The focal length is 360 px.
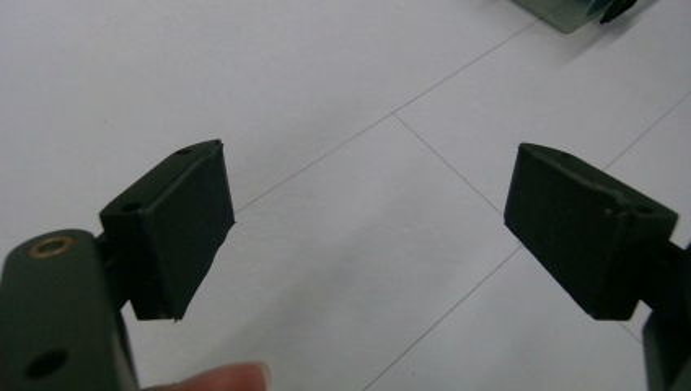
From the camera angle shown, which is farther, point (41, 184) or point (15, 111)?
point (15, 111)

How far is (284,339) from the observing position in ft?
0.458

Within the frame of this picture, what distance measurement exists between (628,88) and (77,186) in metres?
0.300

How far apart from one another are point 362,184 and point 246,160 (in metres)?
0.060

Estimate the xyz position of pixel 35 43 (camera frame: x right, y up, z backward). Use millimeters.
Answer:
(-195, 96, -221)

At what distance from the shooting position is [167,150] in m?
0.183

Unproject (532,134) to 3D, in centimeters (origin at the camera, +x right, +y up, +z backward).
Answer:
(9.8, 3.2, -18.6)

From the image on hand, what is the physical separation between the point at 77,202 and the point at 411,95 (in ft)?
0.589

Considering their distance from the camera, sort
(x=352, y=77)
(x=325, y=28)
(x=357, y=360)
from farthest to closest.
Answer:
1. (x=325, y=28)
2. (x=352, y=77)
3. (x=357, y=360)

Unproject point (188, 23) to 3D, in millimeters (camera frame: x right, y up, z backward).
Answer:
(-104, 113, -231)

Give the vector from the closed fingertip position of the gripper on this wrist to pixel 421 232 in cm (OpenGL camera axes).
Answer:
(3.0, -2.1, -5.4)

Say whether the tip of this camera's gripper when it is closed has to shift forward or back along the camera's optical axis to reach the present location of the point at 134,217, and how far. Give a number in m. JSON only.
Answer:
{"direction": "back", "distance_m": 0.041}

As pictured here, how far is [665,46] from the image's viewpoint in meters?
0.217

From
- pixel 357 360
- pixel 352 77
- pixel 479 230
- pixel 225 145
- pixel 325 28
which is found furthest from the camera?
pixel 325 28

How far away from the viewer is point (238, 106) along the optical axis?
0.197 meters

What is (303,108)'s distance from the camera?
196 millimetres

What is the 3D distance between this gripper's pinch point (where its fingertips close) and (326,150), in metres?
0.079

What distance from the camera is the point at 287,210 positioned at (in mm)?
166

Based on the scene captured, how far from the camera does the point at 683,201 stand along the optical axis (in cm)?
16.7

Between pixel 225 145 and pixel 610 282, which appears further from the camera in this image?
pixel 225 145

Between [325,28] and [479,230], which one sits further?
[325,28]

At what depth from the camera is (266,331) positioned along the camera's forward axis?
0.141m

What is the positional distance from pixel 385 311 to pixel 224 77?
0.523 ft

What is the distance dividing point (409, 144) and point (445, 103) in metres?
0.036

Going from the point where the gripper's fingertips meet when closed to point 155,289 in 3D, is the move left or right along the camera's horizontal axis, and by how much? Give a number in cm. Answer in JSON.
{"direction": "left", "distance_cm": 4.4}

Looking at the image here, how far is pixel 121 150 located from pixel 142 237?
0.465 feet

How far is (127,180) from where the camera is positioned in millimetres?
174
